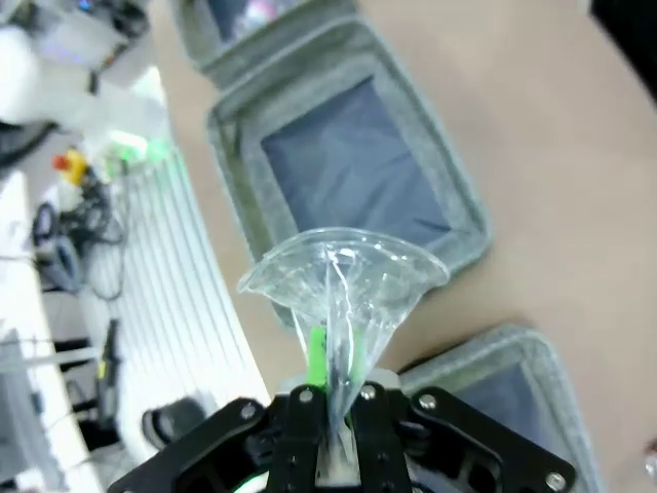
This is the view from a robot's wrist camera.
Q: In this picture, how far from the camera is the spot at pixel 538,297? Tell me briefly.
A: Depth: 0.350 meters.
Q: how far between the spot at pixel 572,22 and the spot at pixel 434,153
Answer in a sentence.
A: My estimate is 0.281 meters.
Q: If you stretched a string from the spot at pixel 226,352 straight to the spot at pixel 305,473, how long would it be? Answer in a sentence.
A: It's about 0.591 meters.
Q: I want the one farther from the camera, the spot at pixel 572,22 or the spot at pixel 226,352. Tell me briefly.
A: The spot at pixel 226,352, by depth.
